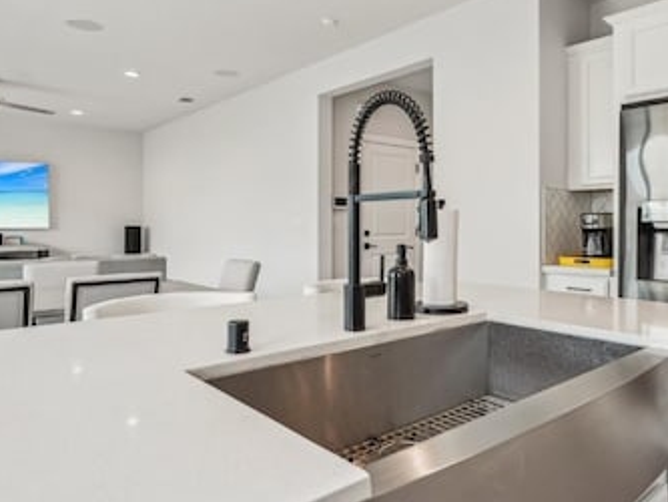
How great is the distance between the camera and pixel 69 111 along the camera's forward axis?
7827 millimetres

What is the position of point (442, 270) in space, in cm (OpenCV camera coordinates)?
(30, 5, 139)

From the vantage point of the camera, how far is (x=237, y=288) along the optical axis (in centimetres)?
429

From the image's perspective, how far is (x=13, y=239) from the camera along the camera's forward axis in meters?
8.65

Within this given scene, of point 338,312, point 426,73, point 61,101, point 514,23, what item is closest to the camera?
point 338,312

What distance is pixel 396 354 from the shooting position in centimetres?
122

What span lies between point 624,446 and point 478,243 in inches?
109

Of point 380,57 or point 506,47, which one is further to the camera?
point 380,57

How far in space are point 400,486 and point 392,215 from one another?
5.09 m

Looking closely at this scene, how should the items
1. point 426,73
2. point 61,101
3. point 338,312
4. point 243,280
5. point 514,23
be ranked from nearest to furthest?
point 338,312, point 514,23, point 243,280, point 426,73, point 61,101

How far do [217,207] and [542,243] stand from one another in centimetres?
472

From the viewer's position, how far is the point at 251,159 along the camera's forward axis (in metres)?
6.23

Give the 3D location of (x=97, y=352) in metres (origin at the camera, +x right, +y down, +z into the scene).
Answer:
(-0.44, 0.19, 1.10)

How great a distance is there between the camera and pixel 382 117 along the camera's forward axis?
555cm

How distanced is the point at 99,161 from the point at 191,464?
371 inches

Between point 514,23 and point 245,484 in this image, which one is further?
point 514,23

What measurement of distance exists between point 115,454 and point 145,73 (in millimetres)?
5796

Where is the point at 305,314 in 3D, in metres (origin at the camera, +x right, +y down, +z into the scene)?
(-0.06, 0.16, 1.42)

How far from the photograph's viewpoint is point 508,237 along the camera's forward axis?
11.0 feet

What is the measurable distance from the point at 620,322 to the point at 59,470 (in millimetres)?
1184

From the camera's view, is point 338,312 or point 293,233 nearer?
point 338,312

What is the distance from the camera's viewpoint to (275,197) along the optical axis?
18.9 ft

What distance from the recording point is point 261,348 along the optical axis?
1.07 m
